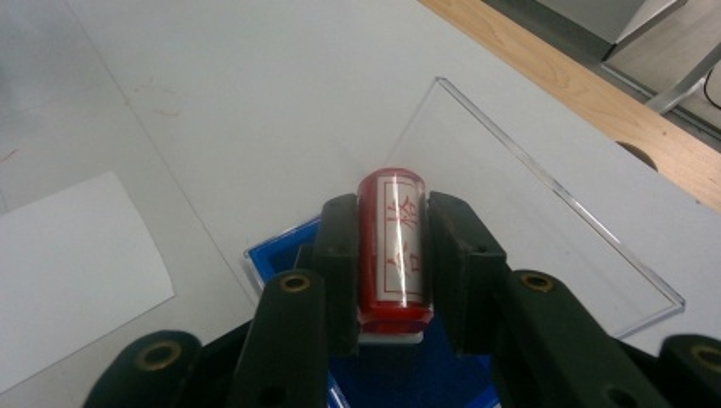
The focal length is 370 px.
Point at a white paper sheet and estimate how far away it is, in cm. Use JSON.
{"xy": [84, 274], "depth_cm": 20.7}
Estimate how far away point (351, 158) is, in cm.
26.8
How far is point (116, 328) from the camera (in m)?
0.193
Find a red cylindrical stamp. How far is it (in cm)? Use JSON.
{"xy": [393, 303], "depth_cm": 8.5}
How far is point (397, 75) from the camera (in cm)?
32.2
